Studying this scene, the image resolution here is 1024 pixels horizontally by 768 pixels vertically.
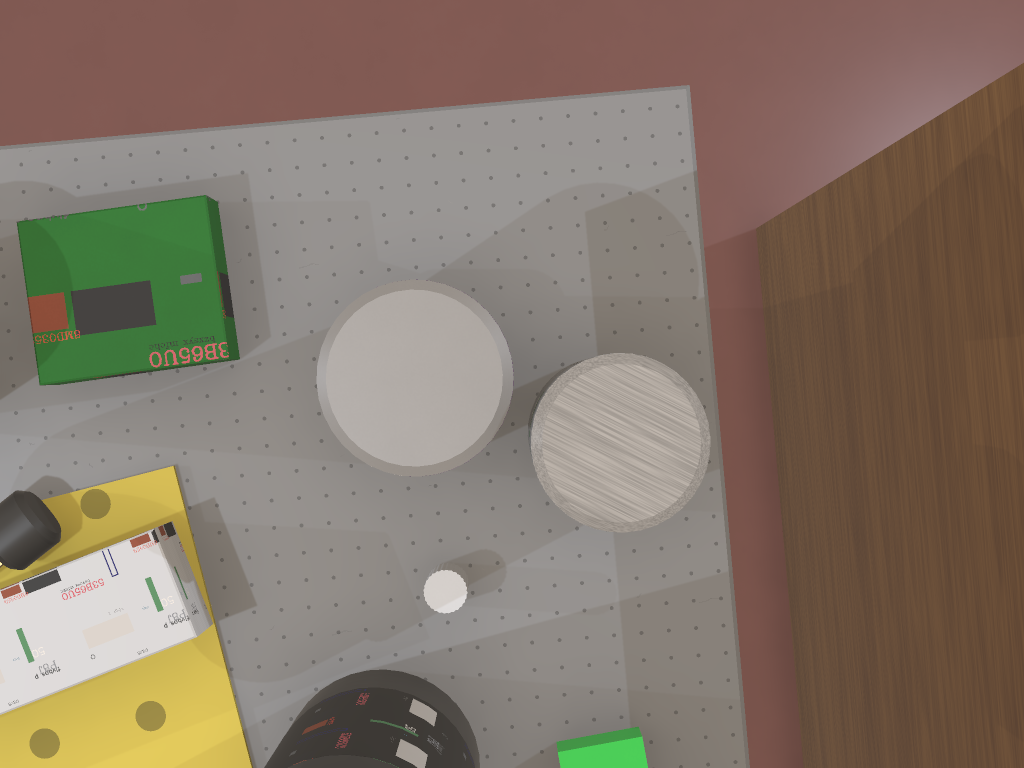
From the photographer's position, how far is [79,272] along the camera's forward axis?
65.3 centimetres

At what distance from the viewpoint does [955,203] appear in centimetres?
89.1

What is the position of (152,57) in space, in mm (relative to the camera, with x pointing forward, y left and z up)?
(1589, 373, 338)

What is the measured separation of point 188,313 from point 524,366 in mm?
148

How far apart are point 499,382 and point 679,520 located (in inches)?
5.86

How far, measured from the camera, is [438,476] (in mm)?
681

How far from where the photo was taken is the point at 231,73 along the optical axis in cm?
158.9

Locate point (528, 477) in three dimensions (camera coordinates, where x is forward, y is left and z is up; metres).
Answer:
(0.681, -0.007, -0.042)

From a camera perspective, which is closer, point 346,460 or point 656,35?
point 346,460

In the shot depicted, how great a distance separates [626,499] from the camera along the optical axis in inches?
22.02

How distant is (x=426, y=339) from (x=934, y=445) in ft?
1.69

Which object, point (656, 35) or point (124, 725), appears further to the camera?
point (656, 35)

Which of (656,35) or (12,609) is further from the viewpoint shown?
(656,35)

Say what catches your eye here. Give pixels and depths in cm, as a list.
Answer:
- can (415, 378): 57.1 cm
- box (128, 290): 65.3 cm

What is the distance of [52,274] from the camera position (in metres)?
0.65

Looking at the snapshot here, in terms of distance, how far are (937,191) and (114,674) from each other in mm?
555

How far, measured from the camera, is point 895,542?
1109 millimetres

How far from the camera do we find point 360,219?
681mm
